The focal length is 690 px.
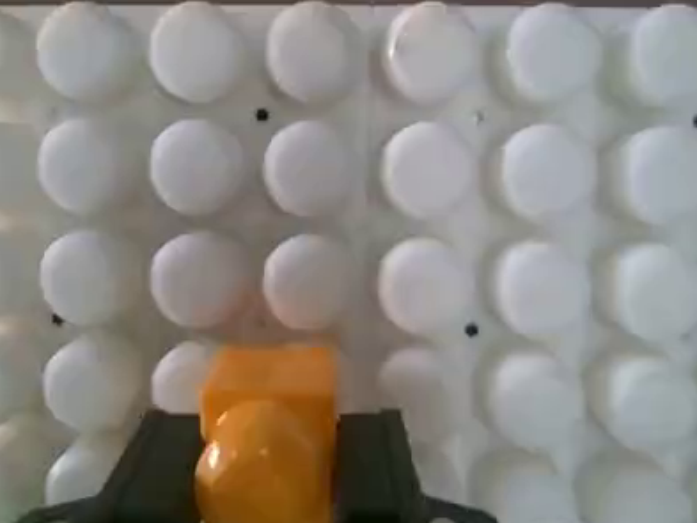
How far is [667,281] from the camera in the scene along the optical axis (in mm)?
187

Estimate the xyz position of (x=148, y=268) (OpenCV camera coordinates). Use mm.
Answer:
(-57, 2, 194)

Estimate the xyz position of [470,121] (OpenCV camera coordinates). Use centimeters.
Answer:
(3.3, -3.9, 18.8)

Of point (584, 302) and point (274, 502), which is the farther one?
point (584, 302)

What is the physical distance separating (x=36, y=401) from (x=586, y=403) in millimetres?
158

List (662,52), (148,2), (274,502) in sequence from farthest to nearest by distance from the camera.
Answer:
1. (148,2)
2. (662,52)
3. (274,502)

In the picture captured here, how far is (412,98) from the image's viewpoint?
0.182 m

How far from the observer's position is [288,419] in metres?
0.126

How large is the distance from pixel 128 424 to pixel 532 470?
116mm

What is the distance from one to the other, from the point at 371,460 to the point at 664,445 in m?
0.107

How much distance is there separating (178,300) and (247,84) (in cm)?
6.3

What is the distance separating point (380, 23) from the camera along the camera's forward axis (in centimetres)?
19.1

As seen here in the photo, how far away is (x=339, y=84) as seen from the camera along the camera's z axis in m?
0.183

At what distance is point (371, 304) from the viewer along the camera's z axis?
195 mm

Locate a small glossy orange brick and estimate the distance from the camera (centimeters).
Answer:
[263,476], 11.8 centimeters

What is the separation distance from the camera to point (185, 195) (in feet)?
0.610

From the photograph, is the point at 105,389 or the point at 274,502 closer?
the point at 274,502

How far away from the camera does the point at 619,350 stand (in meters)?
0.196
